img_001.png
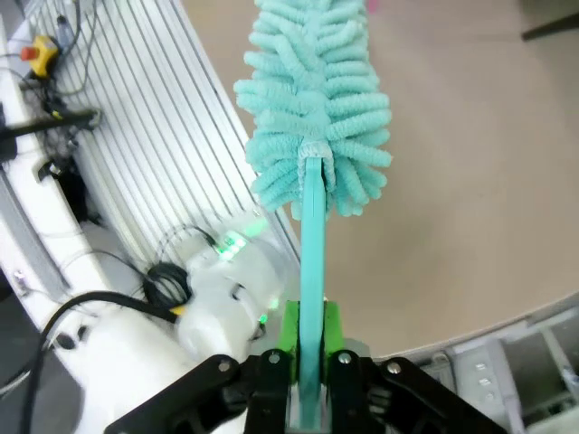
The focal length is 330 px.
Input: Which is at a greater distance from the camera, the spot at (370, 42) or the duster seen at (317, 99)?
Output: spot at (370, 42)
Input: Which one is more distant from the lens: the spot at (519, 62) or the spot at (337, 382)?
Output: spot at (519, 62)
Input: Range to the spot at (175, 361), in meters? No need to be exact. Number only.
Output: 0.36
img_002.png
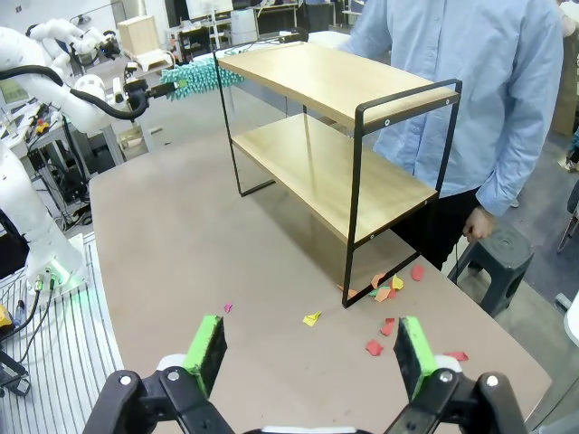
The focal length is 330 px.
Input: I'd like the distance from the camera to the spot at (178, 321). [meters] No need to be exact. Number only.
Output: 0.56
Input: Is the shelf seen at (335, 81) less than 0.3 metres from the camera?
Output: no
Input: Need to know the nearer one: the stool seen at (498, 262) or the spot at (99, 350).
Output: spot at (99, 350)
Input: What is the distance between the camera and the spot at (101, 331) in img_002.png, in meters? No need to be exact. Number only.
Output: 0.69
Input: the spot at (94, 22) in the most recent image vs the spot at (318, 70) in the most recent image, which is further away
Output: spot at (94, 22) in the most recent image
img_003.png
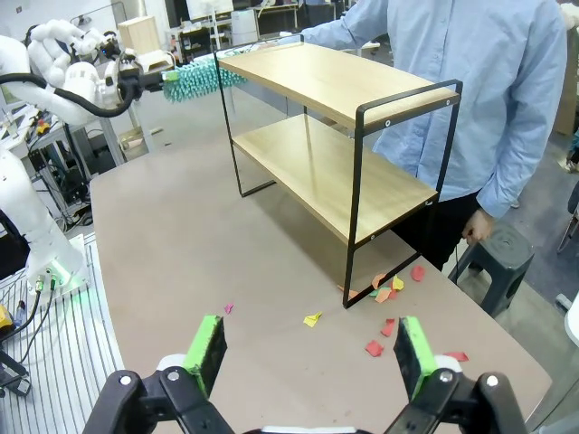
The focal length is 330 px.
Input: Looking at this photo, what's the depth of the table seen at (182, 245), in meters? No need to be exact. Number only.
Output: 0.70
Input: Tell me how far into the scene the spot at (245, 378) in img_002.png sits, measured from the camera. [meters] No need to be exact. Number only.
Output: 0.47
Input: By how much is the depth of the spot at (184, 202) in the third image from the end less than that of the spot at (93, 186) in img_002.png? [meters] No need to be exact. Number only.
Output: 0.26
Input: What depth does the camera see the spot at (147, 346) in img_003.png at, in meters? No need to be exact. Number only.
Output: 0.52
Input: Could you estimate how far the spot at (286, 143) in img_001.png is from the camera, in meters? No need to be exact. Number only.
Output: 0.13
